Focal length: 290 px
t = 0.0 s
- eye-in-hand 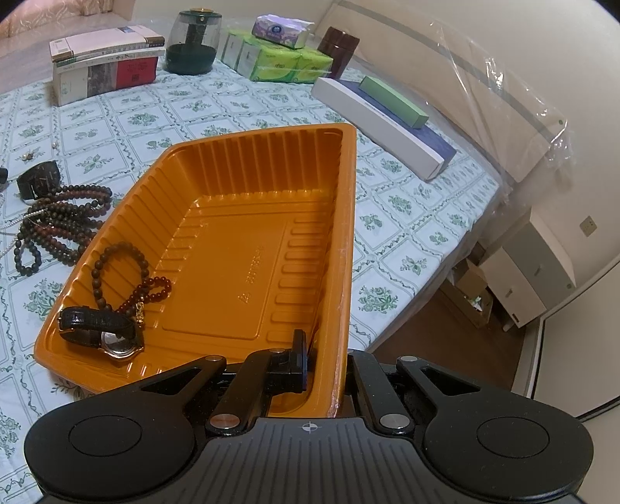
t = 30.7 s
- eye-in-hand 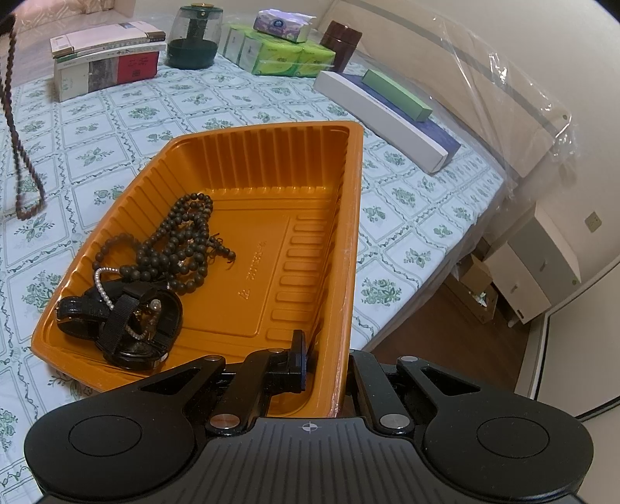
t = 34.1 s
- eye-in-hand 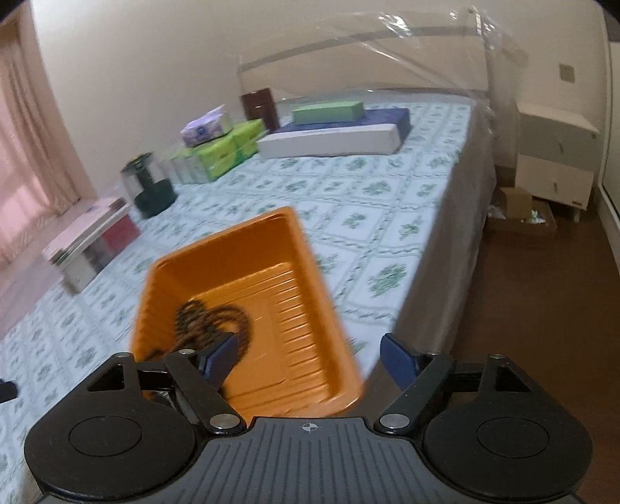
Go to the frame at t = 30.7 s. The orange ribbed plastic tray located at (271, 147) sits 24.1 cm from the camera.
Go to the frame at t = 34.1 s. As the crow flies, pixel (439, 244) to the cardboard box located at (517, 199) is 94.4 cm.
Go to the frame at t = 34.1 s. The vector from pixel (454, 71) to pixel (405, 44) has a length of 27.8 cm.
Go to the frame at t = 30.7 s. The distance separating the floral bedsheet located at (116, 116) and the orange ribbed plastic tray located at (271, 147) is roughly 31.7 cm.
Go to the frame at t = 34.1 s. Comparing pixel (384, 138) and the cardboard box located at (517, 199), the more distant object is the cardboard box located at (517, 199).
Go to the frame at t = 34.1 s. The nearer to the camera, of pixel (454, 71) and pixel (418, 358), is pixel (418, 358).
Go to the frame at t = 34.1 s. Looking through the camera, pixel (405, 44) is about 106.6 cm away.
